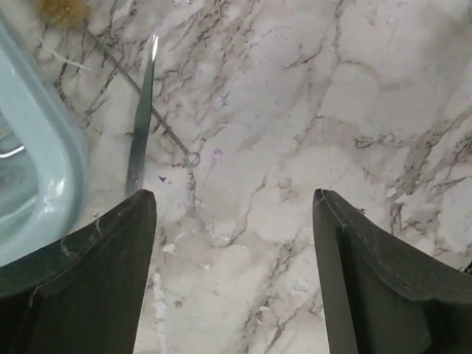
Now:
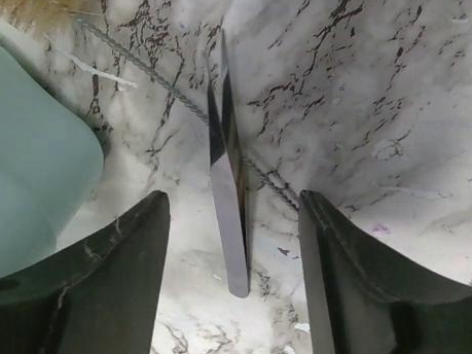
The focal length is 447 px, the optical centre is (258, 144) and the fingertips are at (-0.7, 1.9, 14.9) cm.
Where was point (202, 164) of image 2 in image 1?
[119, 119]
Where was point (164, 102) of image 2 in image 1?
[106, 79]
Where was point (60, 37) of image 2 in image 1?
[51, 39]
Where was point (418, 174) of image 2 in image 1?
[234, 115]
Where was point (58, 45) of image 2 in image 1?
[46, 44]
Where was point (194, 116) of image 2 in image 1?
[122, 87]
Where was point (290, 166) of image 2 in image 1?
[172, 115]
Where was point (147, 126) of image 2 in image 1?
[90, 94]
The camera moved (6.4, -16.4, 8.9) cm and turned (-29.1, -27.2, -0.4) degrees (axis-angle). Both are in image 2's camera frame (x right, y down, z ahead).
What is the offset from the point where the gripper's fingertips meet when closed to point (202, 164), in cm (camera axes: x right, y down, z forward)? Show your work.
Match in image 1: (119, 119)
Lens distortion: small
Corrected for the turn = (119, 119) rotated by (29.1, 27.2, 0.4) degrees = (337, -138)
Shift in y = -138 - 164 = -302 px
Pixels from centre = -138 - 144 = -282 px
Depth = (focal length · move down - pixels from centre · move ahead) / shift = (447 · (-16.4) - (-282) · 8.9) / (-302) = (-7330.8 - (-2509.8)) / (-302) = -4821 / (-302) = 16.0 cm
Right of the camera = (x - centre x) · depth / focal length = (202 - 258) · 16.0 / 447 = -2.0 cm
Down from the camera = (y - centre y) · depth / focal length = (164 - 144) · 16.0 / 447 = 0.7 cm
Offset = (right, down, depth) - fingertips = (-2.0, 0.7, 16.0) - (-0.7, 1.9, 14.9) = (-1.3, -1.2, 1.1) cm
Would closing now pinch that exact spot? no
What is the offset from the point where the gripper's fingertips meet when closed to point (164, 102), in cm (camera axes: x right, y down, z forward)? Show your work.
Match in image 1: (106, 79)
Lens distortion: small
Corrected for the turn = (106, 79) rotated by (29.1, 27.2, 0.4) degrees = (321, -191)
Shift in y = -191 - 102 = -293 px
Pixels from centre = -191 - 144 = -335 px
Depth = (focal length · move down - pixels from centre · move ahead) / shift = (447 · (-16.4) - (-335) · 8.9) / (-293) = (-7330.8 - (-2981.5)) / (-293) = -4349.3 / (-293) = 14.8 cm
Right of the camera = (x - centre x) · depth / focal length = (164 - 258) · 14.8 / 447 = -3.1 cm
Down from the camera = (y - centre y) · depth / focal length = (102 - 144) · 14.8 / 447 = -1.4 cm
Offset = (right, down, depth) - fingertips = (-3.1, -1.4, 14.8) - (-0.7, 1.9, 14.9) = (-2.4, -3.3, -0.1) cm
Would closing now pinch that exact spot? no
